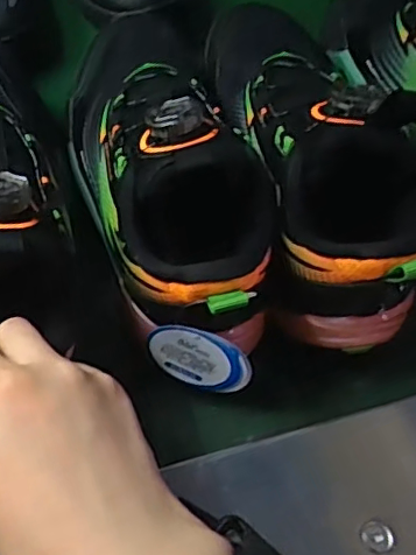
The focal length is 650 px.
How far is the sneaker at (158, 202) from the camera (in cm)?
37.8
